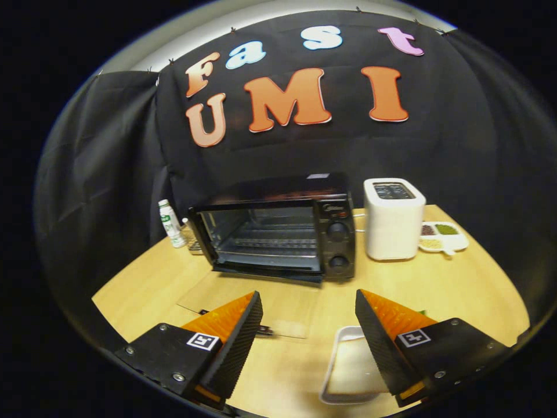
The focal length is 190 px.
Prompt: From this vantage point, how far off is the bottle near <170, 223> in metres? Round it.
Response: Roughly 0.57m.

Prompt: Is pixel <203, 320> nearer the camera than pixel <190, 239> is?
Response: Yep.

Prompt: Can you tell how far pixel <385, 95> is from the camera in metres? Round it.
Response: Roughly 0.49m.

